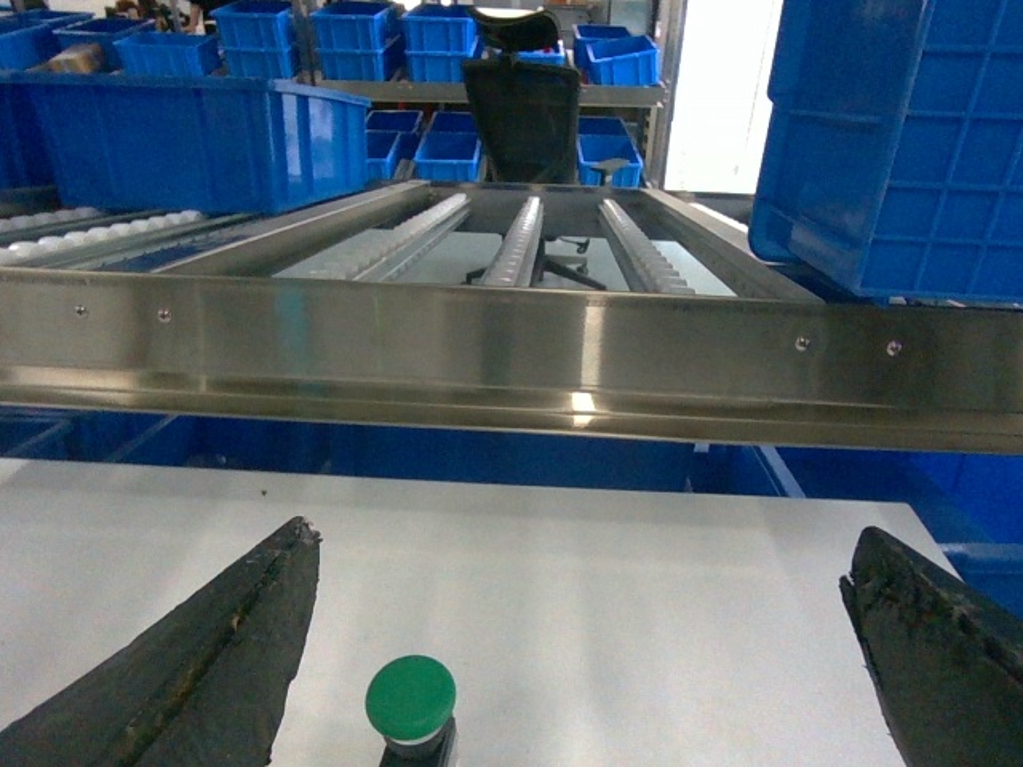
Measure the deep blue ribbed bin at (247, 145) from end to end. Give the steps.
Physical span ≈ 48.8 cm
Edges: (47, 140), (365, 148)
Apparent span = √((365 − 47)² + (148 − 140)²) = 318 px
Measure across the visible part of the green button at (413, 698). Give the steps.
Physical span ≈ 3.6 cm
Edges: (366, 698), (454, 698)
Apparent span = 454 − 366 = 88 px
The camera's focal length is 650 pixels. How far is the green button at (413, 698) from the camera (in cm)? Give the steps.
Distance from the camera = focal length × physical span / apparent span = 650 × 3.6 / 88 = 26.6 cm
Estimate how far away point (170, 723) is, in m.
0.07
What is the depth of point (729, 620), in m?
0.40
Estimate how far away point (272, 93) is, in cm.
84.1
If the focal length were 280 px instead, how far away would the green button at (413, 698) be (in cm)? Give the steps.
Distance from the camera = focal length × physical span / apparent span = 280 × 3.6 / 88 = 11.5 cm
